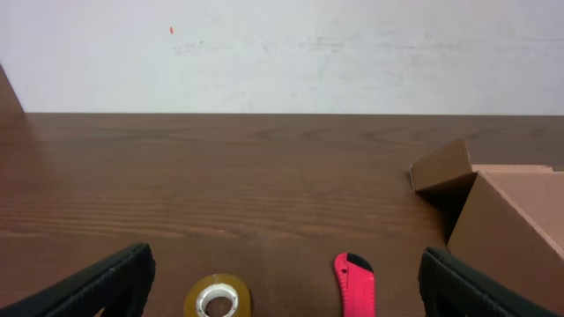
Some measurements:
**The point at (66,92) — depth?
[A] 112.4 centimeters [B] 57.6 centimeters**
B

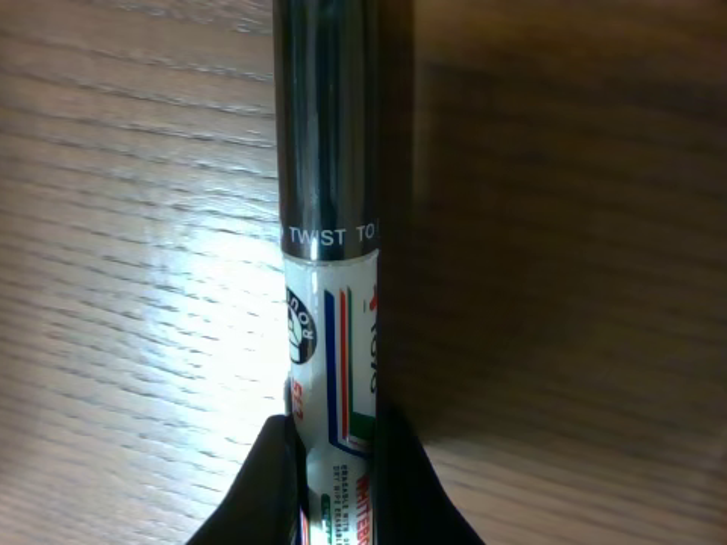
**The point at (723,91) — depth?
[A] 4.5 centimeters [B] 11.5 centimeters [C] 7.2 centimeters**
C

